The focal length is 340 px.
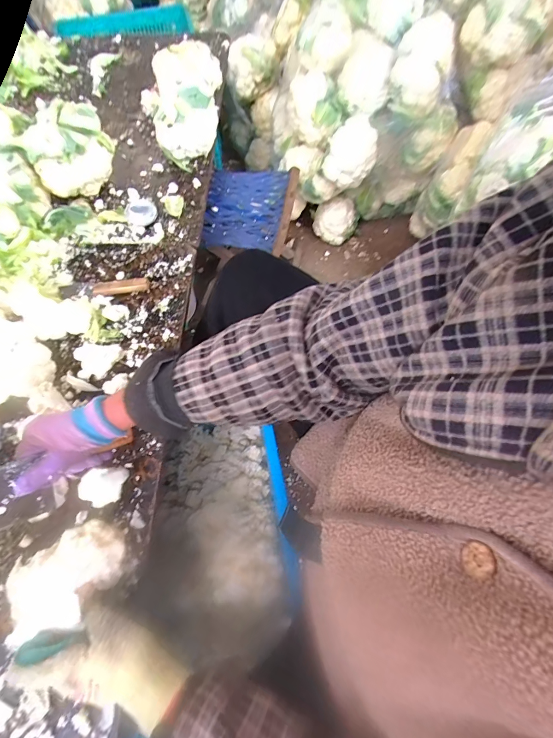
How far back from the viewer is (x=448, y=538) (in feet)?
0.671

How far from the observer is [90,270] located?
2.237ft

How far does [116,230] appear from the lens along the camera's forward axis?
0.742 metres

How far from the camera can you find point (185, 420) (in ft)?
1.318

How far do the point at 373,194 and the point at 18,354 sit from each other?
3.614 feet

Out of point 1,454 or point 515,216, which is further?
point 1,454

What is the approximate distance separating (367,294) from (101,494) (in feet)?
1.400

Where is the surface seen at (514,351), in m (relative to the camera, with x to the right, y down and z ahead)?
(0.120, -0.009, 0.170)

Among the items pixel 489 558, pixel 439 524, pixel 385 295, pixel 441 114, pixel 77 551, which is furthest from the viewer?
pixel 441 114

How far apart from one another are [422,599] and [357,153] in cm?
105.2

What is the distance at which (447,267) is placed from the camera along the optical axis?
0.218 m

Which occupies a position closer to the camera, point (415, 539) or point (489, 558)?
point (489, 558)

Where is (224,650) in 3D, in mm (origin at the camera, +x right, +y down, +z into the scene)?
(-95, 518, 623)

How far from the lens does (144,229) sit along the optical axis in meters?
0.735

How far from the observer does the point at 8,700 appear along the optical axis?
1.270ft

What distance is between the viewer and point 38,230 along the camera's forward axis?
0.683m

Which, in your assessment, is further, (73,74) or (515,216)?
(73,74)

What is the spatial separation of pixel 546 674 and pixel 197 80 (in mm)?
1319

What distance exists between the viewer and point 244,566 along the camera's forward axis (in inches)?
22.95

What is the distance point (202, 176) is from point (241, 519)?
2.623 ft

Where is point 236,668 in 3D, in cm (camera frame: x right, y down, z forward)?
(-7.4, 55.2, 62.4)

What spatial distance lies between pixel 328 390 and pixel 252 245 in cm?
63.9

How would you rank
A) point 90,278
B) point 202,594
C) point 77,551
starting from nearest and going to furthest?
point 77,551 → point 202,594 → point 90,278
